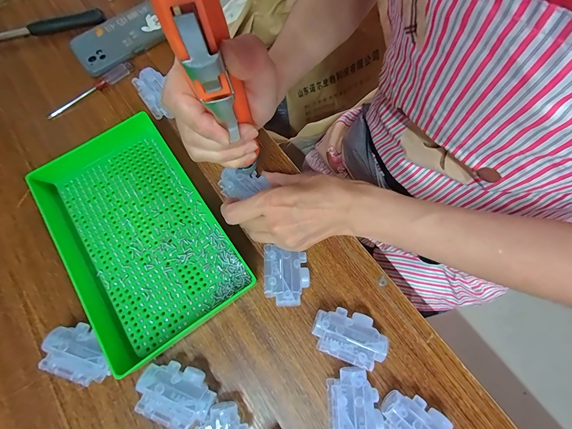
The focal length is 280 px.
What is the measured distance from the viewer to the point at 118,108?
0.385 metres

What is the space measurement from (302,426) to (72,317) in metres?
0.259

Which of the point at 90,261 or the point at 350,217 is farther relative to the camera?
the point at 90,261

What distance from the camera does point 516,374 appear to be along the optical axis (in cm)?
111.1

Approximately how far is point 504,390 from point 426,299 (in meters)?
1.091

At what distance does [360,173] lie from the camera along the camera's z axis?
1.333 ft

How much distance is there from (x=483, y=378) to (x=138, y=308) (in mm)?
1417

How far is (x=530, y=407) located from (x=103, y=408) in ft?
4.508

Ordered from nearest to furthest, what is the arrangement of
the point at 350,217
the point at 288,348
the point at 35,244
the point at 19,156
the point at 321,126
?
the point at 350,217, the point at 288,348, the point at 35,244, the point at 19,156, the point at 321,126

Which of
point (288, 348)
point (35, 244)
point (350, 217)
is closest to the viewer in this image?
point (350, 217)

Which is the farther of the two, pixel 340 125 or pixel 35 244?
pixel 340 125

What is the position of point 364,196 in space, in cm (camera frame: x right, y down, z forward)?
(7.1, -1.6, 24.9)

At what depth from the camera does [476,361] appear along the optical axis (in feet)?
3.949

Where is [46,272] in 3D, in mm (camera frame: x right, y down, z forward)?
(-269, 65, 314)

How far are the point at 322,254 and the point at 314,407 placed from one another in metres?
0.148

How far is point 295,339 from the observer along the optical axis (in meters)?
0.287

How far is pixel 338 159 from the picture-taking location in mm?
450

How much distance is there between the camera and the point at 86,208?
32.2 cm

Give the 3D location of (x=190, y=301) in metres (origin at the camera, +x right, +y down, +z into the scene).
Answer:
(-0.099, 0.091, 0.289)

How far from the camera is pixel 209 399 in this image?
25.4cm

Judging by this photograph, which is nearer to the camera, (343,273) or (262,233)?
(262,233)

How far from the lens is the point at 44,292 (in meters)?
0.306

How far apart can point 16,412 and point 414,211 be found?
416mm
